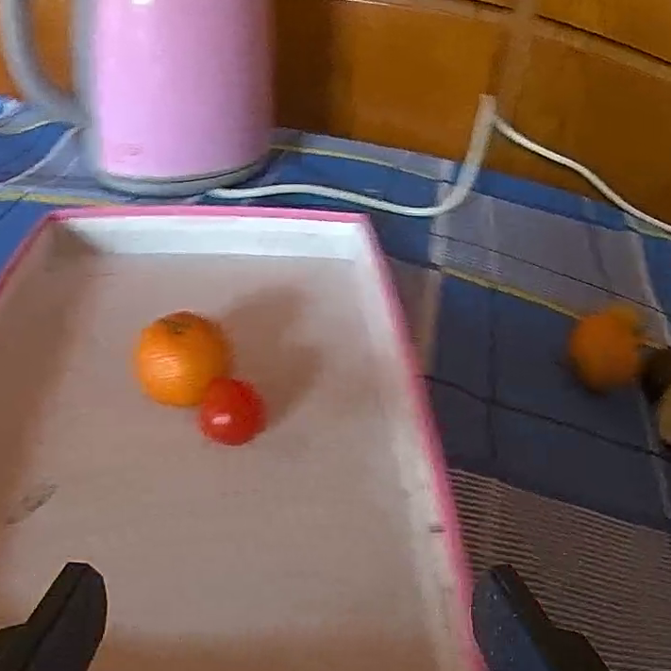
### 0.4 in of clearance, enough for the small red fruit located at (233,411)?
No

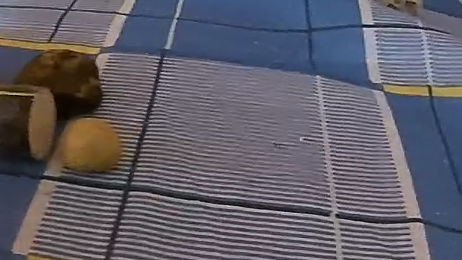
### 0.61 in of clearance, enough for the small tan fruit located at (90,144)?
No

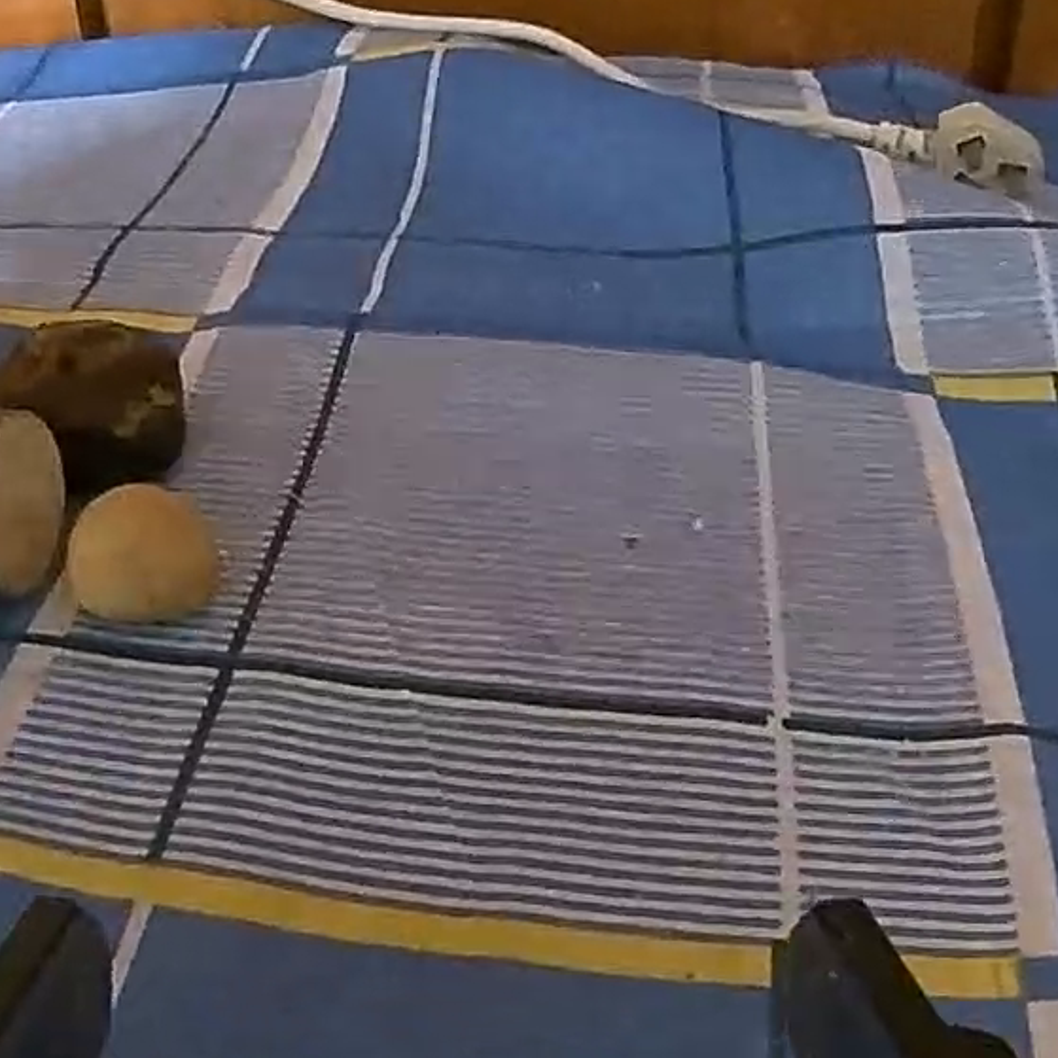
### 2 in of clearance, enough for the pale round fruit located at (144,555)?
Yes

